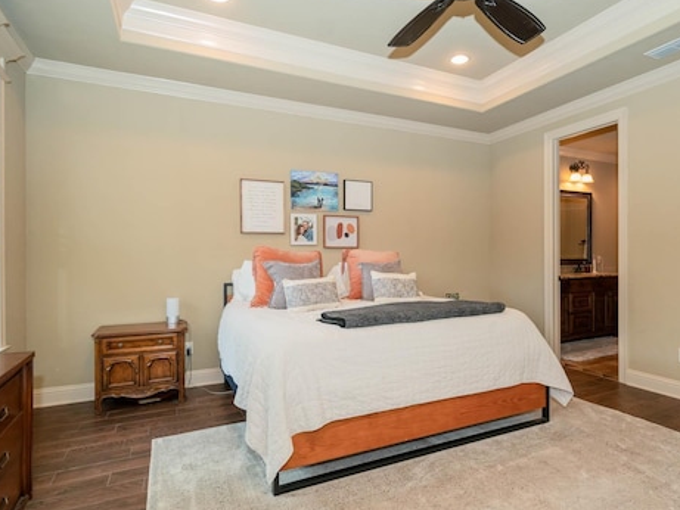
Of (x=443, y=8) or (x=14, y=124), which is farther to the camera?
(x=14, y=124)

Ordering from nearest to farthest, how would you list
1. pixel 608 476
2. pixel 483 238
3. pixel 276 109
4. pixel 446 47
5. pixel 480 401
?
1. pixel 608 476
2. pixel 480 401
3. pixel 446 47
4. pixel 276 109
5. pixel 483 238

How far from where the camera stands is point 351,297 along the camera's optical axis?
13.0ft

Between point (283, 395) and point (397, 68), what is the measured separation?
10.5ft

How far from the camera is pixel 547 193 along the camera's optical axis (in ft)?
14.5

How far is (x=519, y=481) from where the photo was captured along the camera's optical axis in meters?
2.05

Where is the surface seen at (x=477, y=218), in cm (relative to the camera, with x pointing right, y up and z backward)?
(174, 45, -519)

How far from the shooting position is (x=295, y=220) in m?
4.32

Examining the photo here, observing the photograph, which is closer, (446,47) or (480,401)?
(480,401)

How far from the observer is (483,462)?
227 cm

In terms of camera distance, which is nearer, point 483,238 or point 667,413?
point 667,413

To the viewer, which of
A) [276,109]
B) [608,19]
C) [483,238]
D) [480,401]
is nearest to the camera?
[480,401]

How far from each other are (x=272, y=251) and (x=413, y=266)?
1779mm

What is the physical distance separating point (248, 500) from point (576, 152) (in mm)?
6143

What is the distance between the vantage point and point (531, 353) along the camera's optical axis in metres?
2.65

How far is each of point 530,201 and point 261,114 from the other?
3019 mm

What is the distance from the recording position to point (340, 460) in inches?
94.1

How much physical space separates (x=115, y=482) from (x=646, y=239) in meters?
4.19

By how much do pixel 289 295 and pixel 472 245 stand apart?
2.76m

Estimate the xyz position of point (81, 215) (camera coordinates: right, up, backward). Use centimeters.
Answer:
(-208, 31, -370)

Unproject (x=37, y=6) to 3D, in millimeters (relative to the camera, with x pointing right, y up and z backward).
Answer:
(-1832, 1518, -2862)

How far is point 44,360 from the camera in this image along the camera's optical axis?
11.7ft

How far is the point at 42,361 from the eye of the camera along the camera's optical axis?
356cm
